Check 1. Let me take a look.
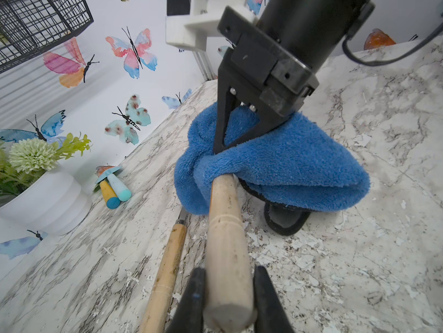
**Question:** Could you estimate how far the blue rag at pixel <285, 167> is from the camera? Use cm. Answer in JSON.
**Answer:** {"estimate_cm": 14.6}

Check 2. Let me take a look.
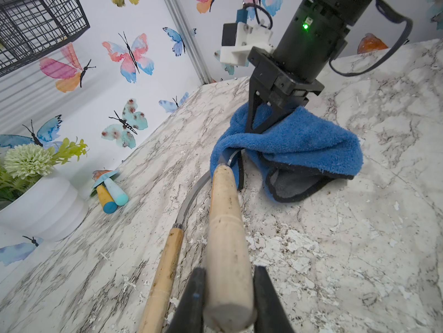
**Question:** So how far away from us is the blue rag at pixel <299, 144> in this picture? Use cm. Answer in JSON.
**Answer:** {"estimate_cm": 20.9}

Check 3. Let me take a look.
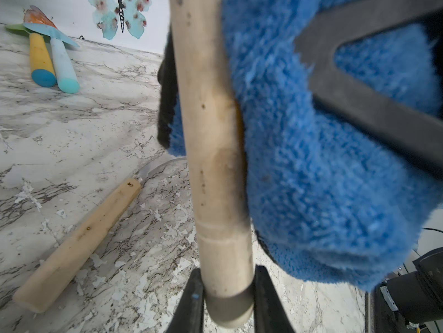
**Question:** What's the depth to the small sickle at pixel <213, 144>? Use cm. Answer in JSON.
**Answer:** {"estimate_cm": 5.5}

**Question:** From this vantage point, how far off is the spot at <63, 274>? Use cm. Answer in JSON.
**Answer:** {"estimate_cm": 14.2}

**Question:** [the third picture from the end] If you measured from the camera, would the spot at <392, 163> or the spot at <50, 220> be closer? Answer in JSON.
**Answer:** {"estimate": "spot at <392, 163>"}

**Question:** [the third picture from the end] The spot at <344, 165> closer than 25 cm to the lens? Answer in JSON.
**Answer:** {"estimate": true}

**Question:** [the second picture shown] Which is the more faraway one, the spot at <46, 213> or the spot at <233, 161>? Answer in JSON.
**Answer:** {"estimate": "spot at <46, 213>"}

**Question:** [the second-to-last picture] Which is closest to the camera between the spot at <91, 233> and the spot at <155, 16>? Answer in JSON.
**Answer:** {"estimate": "spot at <91, 233>"}

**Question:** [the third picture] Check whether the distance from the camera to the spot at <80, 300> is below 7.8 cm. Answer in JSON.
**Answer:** {"estimate": false}

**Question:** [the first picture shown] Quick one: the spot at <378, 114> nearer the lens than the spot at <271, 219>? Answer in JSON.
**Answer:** {"estimate": false}

